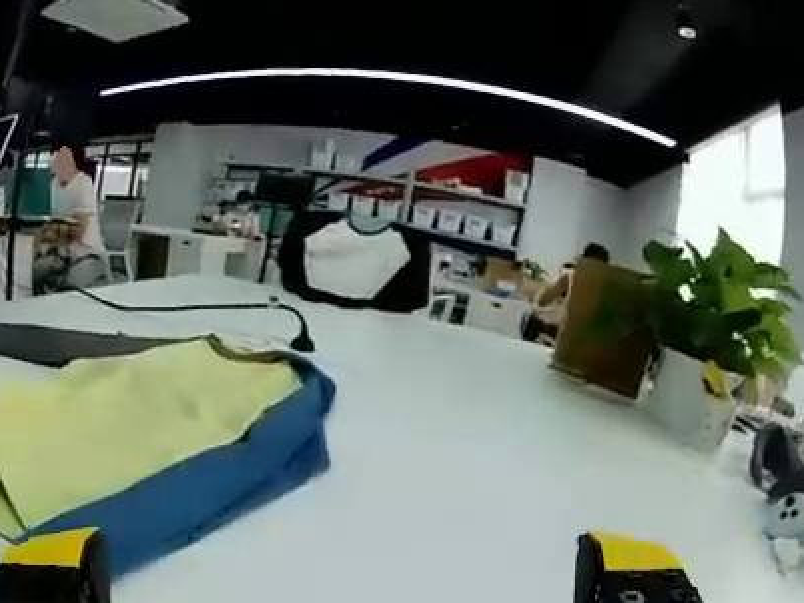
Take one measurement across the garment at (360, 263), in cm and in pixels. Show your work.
Actual size ≈ 46.2 cm
Opposite edges: (279, 248), (428, 277)
Size in pixels = √((428 - 279)² + (277 - 248)²) = 152 px
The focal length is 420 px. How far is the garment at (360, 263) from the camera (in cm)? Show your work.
Distance = focal length · actual size / size in pixels = 420 · 46.2 / 152 = 127.7 cm
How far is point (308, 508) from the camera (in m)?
0.269
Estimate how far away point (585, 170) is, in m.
4.361
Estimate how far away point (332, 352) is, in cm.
65.4
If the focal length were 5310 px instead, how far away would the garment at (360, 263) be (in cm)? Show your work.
Distance = focal length · actual size / size in pixels = 5310 · 46.2 / 152 = 1614.0 cm
